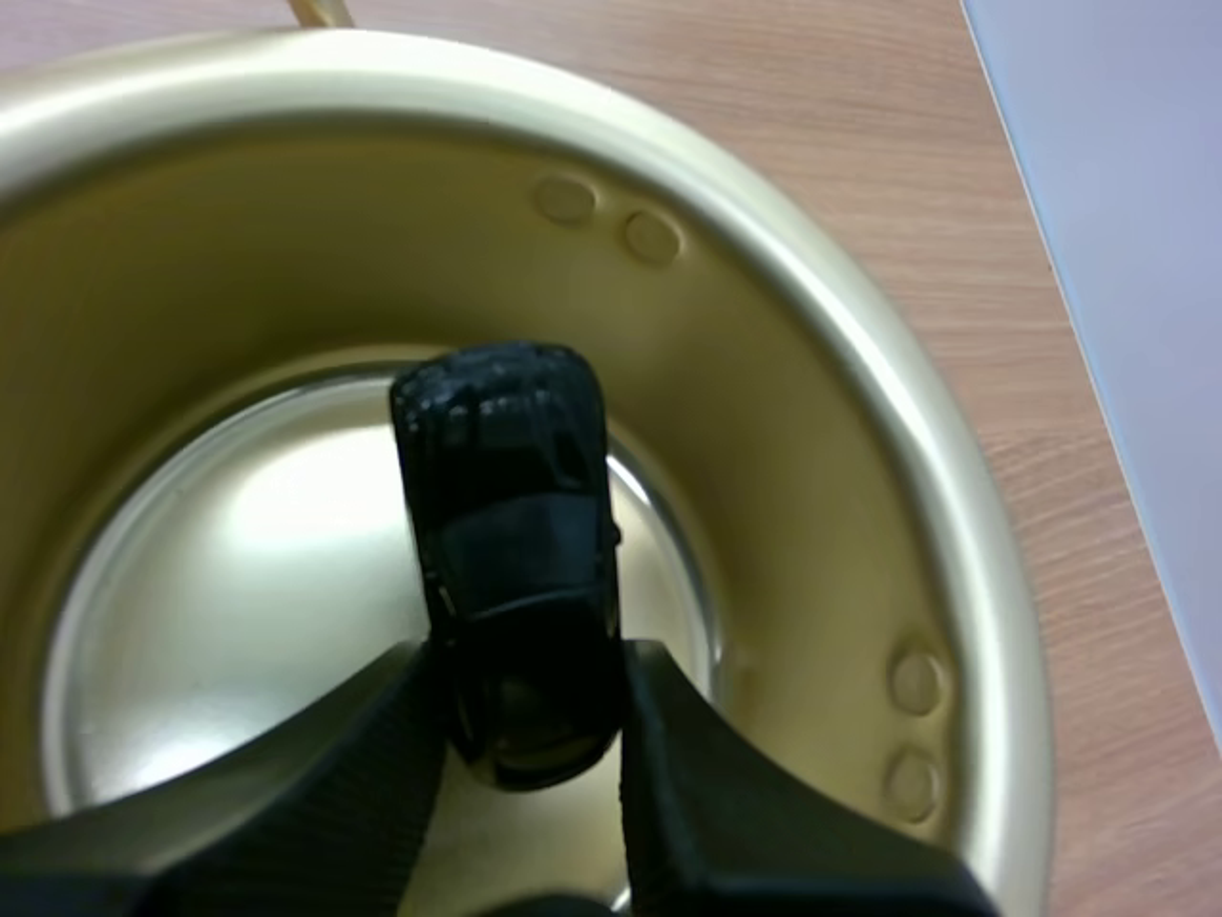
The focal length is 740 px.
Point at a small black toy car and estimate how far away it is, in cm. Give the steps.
Location: (518, 543)
Opposite edges: (424, 581), (616, 550)
Size in pixels = √((616 − 424)² + (581 − 550)²) = 194 px
Real size ≈ 2.6 cm
Depth = focal length × real size / size in pixels = 740 × 2.6 / 194 = 9.9 cm
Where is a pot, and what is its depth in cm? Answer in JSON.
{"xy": [802, 402], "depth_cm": 12.0}
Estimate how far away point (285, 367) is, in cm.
14.5
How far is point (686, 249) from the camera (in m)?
0.12
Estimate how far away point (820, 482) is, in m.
0.12
